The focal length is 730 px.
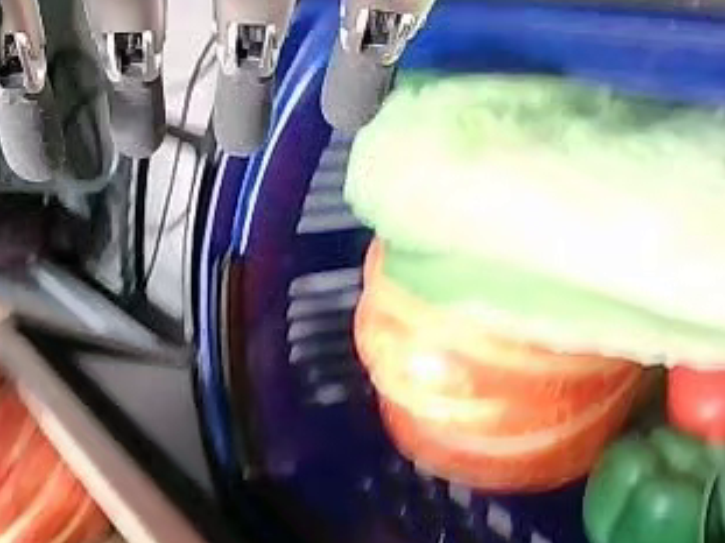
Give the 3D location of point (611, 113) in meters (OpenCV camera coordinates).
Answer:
(0.082, -0.054, 0.286)

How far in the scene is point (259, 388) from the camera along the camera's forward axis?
18.40 inches

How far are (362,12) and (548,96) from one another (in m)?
0.157

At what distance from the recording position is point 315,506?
0.462 metres

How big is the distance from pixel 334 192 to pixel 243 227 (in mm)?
56

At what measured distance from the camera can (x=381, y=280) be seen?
0.406 meters

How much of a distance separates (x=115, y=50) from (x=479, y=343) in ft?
0.924

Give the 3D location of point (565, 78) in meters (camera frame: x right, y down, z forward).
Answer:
(0.071, -0.070, 0.302)

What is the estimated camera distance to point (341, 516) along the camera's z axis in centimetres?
46.3

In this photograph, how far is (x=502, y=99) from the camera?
0.300 metres

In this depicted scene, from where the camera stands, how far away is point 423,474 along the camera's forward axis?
1.649 ft

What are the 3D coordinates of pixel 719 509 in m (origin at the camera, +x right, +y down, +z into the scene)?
(0.171, 0.119, 0.410)

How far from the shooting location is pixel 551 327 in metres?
0.311

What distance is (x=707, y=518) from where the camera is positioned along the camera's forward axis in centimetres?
40.9

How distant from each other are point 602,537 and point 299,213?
9.59 inches

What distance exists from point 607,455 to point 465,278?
16.9 cm

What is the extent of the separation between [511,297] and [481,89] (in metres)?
0.081

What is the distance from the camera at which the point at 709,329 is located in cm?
27.5
